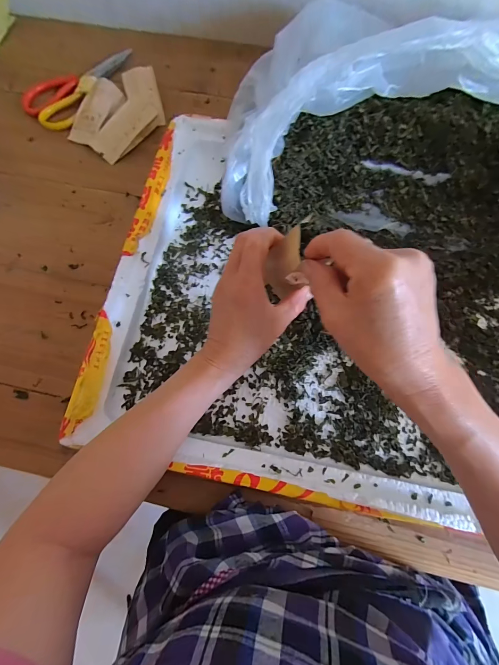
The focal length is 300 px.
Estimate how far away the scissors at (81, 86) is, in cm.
50.8
